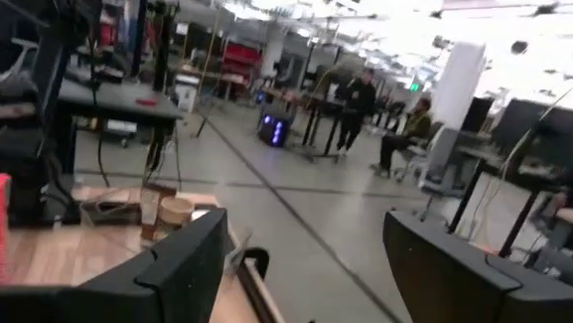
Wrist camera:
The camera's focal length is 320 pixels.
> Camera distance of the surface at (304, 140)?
About 5.64 m from the camera.
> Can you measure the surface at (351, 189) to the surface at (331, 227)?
Around 1.32 m.
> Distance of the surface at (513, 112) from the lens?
Approximately 2.90 m.
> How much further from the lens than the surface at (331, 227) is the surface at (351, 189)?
by 1.23 m
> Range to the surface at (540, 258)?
Depth: 2.45 m.
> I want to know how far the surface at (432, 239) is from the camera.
Depth: 0.08 m.
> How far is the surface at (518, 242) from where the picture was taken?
It's roughly 2.95 m from the lens.
